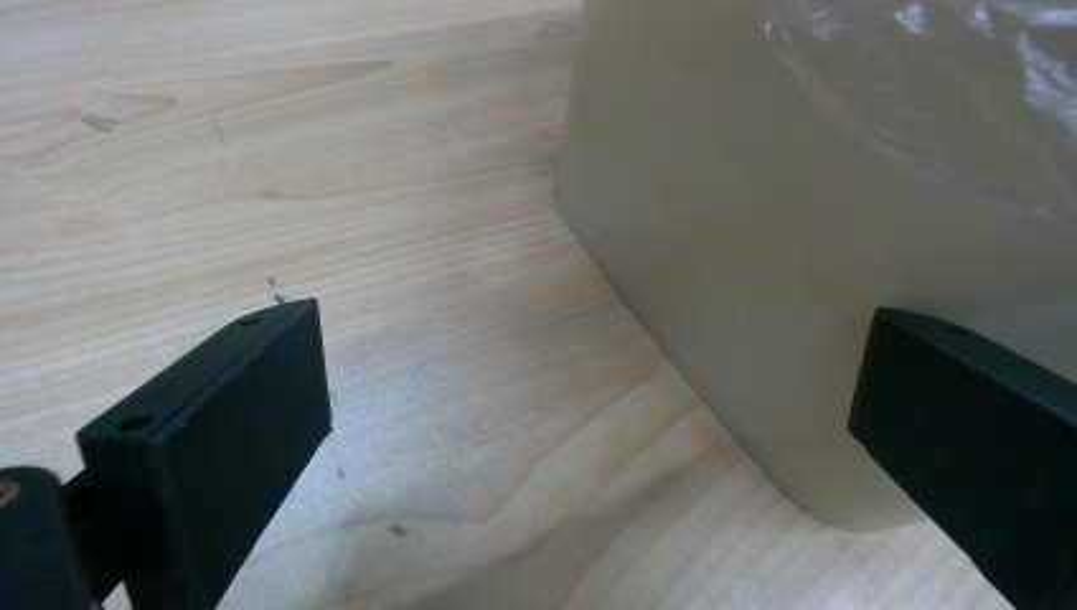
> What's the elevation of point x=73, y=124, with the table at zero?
about 0.000 m
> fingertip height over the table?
about 0.030 m
